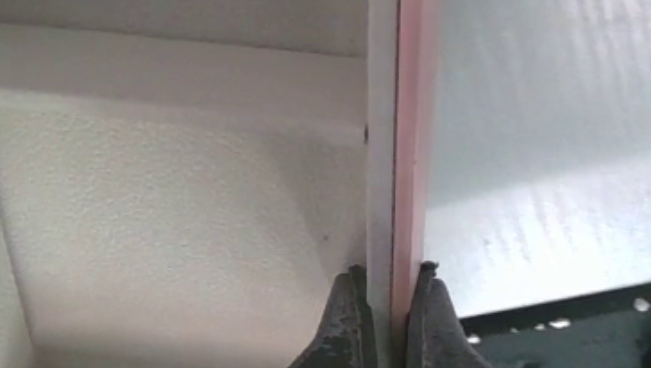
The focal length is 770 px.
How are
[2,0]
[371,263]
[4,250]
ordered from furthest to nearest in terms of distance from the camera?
1. [4,250]
2. [2,0]
3. [371,263]

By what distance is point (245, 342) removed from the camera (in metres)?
0.161

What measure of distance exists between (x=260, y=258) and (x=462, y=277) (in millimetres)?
52

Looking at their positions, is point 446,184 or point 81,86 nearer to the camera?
point 81,86

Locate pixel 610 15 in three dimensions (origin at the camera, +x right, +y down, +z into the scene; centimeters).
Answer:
(5.2, -3.1, 13.6)

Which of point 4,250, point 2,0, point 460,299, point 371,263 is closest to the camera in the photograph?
point 371,263

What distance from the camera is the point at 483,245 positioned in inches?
6.71

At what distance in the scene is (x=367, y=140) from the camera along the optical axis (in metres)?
0.108

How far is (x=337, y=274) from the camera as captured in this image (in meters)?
0.148

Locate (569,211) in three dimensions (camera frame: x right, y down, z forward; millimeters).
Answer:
(53, 6, 162)

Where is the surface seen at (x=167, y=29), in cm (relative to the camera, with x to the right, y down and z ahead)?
(-2.6, -2.5, 13.1)

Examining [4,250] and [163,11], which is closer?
[163,11]

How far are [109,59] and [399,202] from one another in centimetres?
5.3

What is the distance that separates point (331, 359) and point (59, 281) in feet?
0.273

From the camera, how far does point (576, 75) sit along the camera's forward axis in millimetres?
144

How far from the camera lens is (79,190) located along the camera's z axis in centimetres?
15.0

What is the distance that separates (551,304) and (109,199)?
100mm

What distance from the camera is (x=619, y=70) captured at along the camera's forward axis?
14.2 centimetres

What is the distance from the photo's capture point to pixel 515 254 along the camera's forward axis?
0.558 ft

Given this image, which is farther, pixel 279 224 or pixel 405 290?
pixel 279 224

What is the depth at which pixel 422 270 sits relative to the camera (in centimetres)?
13.8

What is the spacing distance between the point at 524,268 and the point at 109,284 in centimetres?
8.9

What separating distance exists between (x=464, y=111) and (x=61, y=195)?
0.079m
